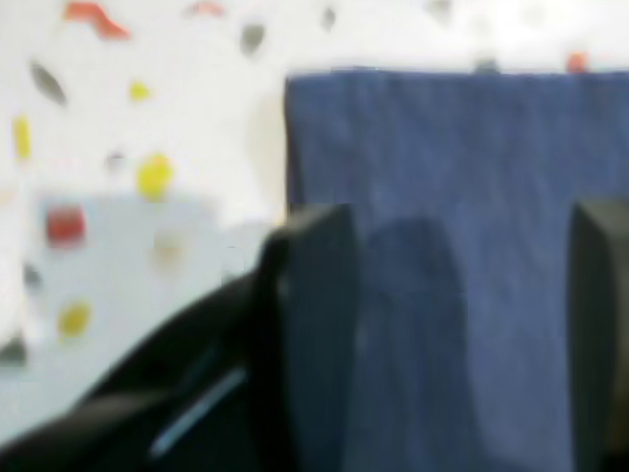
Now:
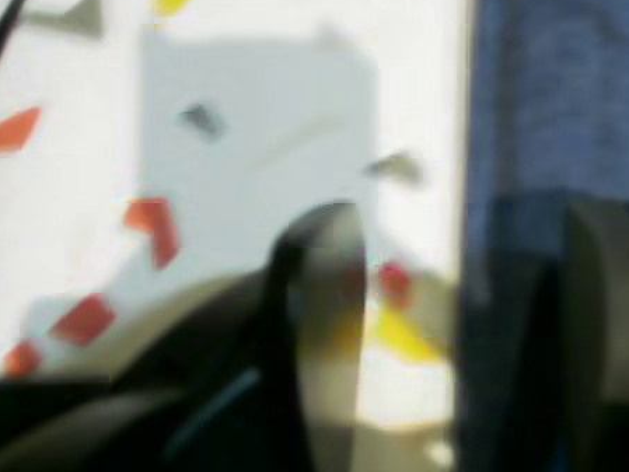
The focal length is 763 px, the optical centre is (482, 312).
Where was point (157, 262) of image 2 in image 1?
out of view
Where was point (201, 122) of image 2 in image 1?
hidden
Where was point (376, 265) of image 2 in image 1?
out of view
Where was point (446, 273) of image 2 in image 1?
out of view
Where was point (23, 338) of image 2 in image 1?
out of view
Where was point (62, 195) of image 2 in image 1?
out of view
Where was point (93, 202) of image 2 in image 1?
out of view
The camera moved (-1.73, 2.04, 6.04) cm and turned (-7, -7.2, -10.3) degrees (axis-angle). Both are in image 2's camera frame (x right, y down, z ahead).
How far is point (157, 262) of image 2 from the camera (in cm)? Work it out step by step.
Same point in image 1: out of view, so can't triangulate
Depth ≈ 13.2 cm
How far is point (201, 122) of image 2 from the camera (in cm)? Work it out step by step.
Same point in image 1: hidden, so can't triangulate
Depth ≈ 13.4 cm
